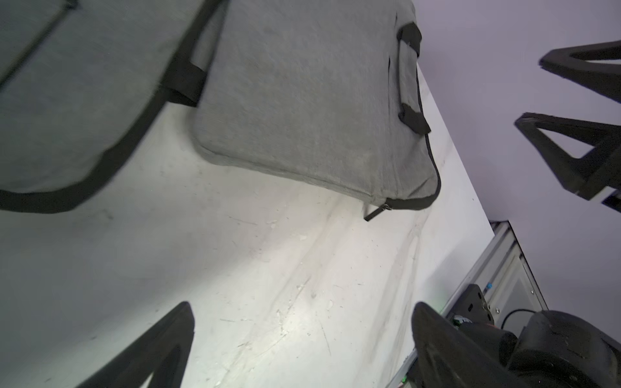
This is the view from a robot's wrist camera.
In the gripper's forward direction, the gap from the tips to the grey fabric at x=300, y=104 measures eighteen centimetres.
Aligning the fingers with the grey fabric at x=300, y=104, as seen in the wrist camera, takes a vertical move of six centimetres up.
